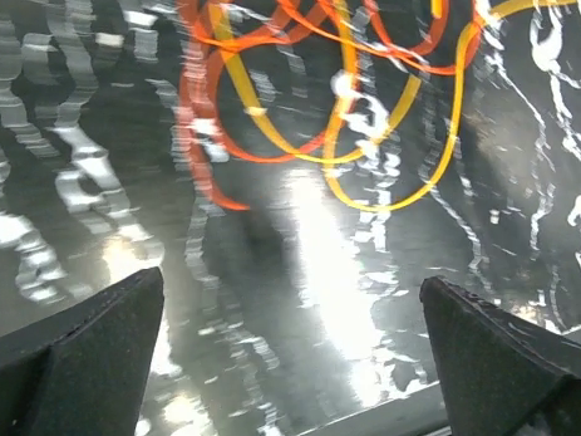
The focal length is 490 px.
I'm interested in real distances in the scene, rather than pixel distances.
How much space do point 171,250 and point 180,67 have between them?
10.6 cm

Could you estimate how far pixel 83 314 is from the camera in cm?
10.2

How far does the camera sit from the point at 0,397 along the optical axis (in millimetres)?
65

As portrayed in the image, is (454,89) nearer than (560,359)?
No

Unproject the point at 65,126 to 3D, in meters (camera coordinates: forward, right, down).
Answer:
(0.277, -0.126, -0.052)

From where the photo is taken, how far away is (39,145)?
276 millimetres

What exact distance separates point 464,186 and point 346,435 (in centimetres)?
17.4

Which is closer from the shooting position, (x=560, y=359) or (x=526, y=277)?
(x=560, y=359)

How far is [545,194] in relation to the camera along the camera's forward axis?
12.28 inches

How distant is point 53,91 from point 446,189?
0.24 meters

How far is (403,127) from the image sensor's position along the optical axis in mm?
299

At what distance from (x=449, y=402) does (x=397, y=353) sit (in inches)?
7.31

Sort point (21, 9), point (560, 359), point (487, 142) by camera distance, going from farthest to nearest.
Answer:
point (487, 142) > point (21, 9) > point (560, 359)

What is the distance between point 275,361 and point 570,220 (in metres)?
0.21

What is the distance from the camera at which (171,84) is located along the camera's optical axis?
0.928 ft

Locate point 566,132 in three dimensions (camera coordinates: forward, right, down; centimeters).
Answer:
(31.2, 17.9, -5.5)

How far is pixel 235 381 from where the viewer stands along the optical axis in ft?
0.97

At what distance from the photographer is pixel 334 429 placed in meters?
0.30

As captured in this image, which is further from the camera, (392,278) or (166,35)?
(392,278)

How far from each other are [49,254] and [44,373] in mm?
225

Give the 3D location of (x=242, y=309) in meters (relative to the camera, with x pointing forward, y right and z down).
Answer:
(0.293, -0.028, 0.055)

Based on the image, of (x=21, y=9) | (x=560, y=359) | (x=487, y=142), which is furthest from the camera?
(x=487, y=142)

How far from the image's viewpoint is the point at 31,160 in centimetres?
27.6
